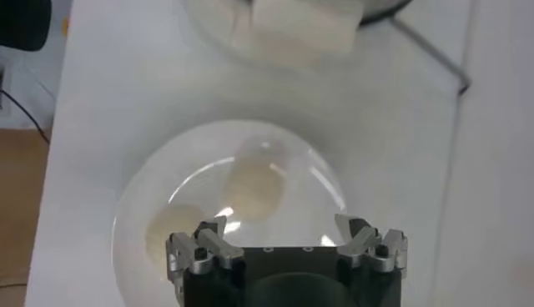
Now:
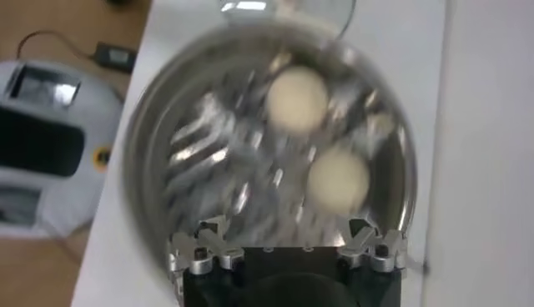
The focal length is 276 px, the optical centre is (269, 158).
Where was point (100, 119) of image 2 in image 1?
out of view
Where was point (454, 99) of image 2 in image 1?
out of view
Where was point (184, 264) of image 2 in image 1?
on the gripper
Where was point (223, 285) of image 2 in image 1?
on the gripper
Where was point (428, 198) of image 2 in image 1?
[470, 22]
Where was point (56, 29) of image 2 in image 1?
out of view
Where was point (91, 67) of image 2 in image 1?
out of view
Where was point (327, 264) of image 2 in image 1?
on the gripper
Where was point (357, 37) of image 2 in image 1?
out of view
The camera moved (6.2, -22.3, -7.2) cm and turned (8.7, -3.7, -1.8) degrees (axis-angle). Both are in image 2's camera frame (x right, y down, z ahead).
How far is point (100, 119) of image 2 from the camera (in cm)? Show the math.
Match in image 1: out of view, so can't triangulate
Estimated depth ≈ 89.7 cm
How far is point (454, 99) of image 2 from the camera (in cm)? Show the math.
Match in image 1: out of view, so can't triangulate
Estimated depth ≈ 55.6 cm
